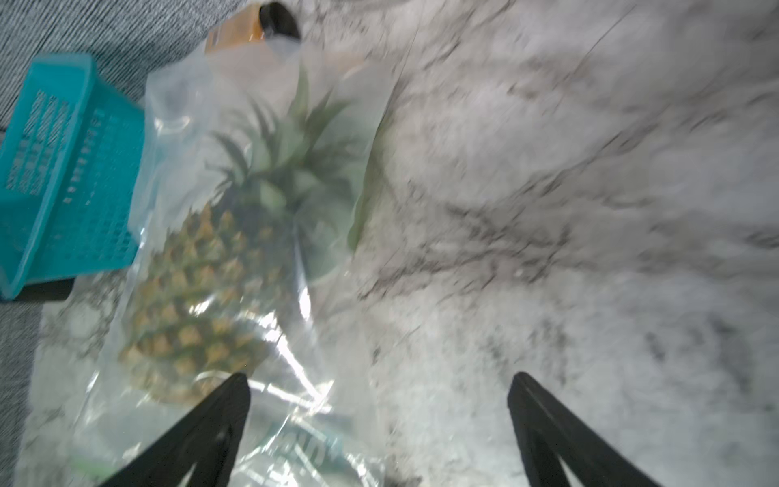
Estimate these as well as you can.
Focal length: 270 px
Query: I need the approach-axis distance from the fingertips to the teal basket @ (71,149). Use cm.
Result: about 23.4 cm
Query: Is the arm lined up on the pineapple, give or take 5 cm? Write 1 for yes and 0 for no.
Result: 0
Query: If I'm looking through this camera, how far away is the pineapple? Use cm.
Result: about 17.1 cm
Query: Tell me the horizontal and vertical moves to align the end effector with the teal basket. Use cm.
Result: left: 33.3 cm, up: 3.5 cm
